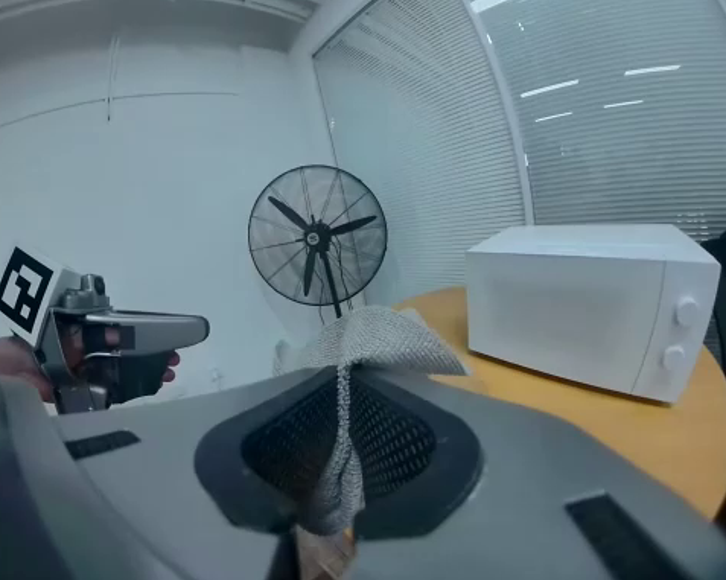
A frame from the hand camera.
The front-to-back separation from the spot at (376,125) back to the spot at (265,344) is 0.309 m.
The straight-line distance between the spot at (370,233) and the cloth located at (370,353) is 1.125 m.
Taking the spot at (534,332) as the reference, the spot at (370,233) is farther away by 0.801 m.
The additional distance from the camera to the spot at (536,329), beyond the cloth located at (370,353), is 0.272 m.
As for the spot at (262,92) and the spot at (550,326), the farther away is the spot at (262,92).
The spot at (536,329) and the spot at (265,344) are 1.404 m apart.
